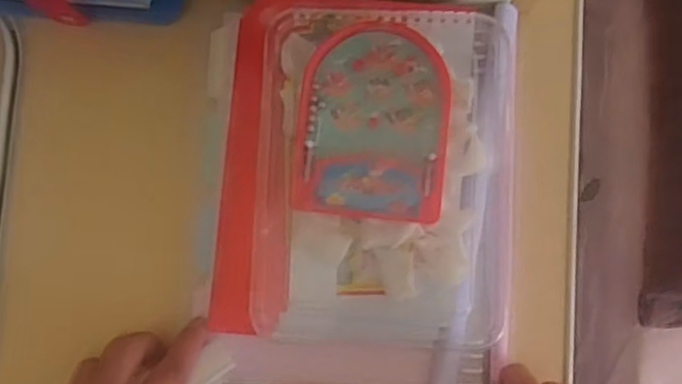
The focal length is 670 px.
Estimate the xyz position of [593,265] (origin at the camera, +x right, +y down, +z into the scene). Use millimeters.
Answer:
(278, 81, 732)

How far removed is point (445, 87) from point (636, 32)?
0.426 meters

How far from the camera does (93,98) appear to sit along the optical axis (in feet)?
1.565

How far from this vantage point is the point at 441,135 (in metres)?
0.398

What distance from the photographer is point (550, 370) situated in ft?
1.466

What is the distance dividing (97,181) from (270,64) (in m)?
0.161

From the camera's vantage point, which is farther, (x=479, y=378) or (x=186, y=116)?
(x=186, y=116)

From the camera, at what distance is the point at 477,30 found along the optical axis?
0.439 meters

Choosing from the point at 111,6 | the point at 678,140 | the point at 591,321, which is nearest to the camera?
the point at 111,6

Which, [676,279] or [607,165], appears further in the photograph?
[607,165]

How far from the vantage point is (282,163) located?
418 mm

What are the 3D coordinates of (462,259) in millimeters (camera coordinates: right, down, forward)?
(75, 42, 412)

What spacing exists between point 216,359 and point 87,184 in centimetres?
16.0

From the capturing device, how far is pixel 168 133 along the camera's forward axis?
48.9 cm

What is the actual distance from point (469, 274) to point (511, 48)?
0.509 ft

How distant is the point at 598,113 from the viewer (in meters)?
0.745

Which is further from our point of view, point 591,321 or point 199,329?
point 591,321

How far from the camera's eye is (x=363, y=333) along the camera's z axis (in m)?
0.429

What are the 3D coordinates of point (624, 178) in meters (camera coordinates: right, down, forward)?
(0.307, -0.015, 0.718)

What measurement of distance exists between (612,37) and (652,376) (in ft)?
1.193

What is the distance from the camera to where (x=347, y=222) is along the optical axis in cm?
42.3

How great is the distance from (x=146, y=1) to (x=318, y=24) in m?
0.121

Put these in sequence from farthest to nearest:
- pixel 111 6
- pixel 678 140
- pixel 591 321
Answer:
pixel 591 321 > pixel 678 140 > pixel 111 6
